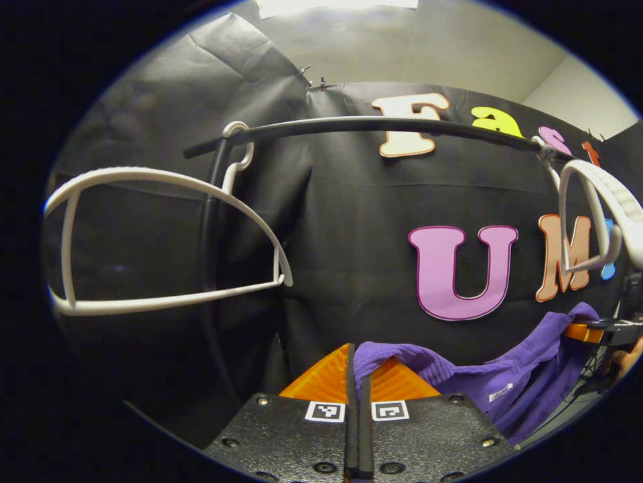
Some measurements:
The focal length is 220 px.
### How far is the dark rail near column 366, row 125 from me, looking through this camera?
6.5 inches from the camera.

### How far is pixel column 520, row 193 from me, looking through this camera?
15.6 inches from the camera.

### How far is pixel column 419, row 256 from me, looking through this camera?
18.8 inches from the camera.

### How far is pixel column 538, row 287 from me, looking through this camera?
13.5 inches from the camera.

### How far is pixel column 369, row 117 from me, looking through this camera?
6.4 inches from the camera.

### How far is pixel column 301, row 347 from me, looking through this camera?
19.1 inches from the camera.

